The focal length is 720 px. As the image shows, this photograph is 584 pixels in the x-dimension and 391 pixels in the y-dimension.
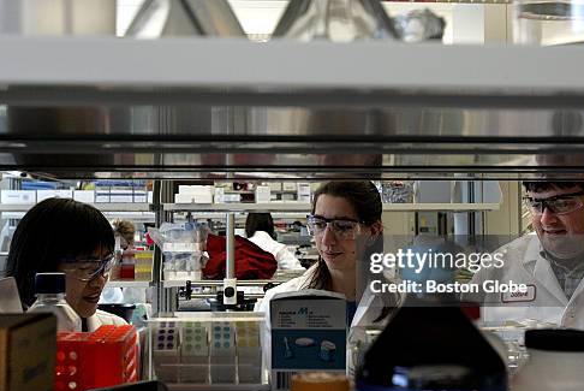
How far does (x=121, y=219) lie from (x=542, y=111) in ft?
11.4

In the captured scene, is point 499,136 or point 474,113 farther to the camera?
point 499,136

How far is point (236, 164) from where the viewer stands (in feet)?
3.06

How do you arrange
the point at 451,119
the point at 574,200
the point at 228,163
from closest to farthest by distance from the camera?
the point at 451,119
the point at 228,163
the point at 574,200

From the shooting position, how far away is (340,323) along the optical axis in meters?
0.91

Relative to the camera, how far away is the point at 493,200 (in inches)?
99.9

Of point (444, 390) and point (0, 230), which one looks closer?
point (444, 390)

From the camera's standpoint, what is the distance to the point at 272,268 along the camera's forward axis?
161 inches

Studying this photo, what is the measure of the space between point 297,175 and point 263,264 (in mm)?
3064

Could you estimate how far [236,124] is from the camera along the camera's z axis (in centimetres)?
61

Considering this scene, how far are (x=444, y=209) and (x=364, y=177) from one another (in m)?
1.38

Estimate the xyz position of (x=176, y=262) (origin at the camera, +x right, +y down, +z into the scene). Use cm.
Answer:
(-57, 33, 352)

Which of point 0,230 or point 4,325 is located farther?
point 0,230

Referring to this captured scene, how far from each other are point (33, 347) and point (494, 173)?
2.19 feet

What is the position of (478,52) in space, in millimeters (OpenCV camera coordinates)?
(105, -80, 401)

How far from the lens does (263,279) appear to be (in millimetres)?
3983

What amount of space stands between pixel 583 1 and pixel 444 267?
0.30 metres

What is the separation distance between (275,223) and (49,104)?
16.2ft

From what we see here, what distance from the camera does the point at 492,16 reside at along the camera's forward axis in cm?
225

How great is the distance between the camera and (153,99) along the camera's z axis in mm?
477

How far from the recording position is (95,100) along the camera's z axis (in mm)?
477

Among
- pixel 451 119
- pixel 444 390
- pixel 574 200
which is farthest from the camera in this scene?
pixel 574 200

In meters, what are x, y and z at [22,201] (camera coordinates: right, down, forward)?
(-1.26, 0.03, 3.34)
